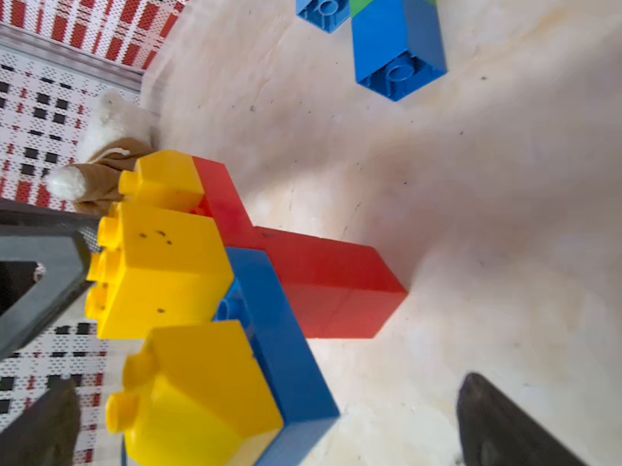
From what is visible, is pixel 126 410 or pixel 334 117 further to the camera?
pixel 334 117

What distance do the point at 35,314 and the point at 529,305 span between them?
0.586ft

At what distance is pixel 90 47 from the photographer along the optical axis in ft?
2.323

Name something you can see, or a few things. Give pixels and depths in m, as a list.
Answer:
- lego assembly [259, 318]: 0.125 m

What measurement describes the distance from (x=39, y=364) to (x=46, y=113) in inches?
17.32

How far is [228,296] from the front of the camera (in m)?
0.134

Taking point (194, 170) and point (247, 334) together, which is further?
point (194, 170)

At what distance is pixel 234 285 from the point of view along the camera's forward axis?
13.3cm

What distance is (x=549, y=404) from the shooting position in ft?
0.493

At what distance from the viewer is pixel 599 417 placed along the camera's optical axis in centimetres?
14.0

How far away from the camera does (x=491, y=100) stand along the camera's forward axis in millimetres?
176

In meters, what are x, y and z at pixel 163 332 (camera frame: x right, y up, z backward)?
(-0.040, -0.025, -0.103)

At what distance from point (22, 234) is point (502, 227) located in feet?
0.598

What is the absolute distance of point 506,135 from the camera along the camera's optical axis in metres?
0.170

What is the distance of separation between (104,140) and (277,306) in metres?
0.493

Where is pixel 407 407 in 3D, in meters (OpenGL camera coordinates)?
(0.042, -0.072, -0.191)

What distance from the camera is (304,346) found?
126 millimetres

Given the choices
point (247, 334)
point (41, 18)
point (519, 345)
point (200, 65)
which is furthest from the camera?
point (41, 18)
